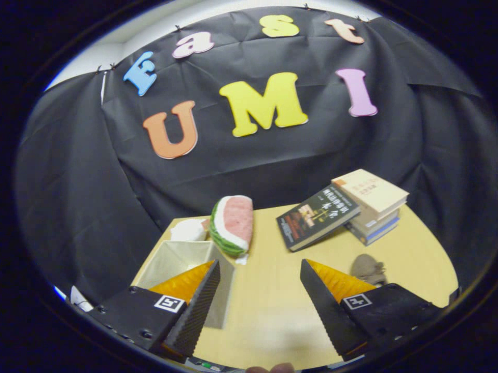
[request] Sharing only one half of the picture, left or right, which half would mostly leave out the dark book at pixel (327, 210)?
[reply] left
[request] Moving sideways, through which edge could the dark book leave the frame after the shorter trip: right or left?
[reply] right
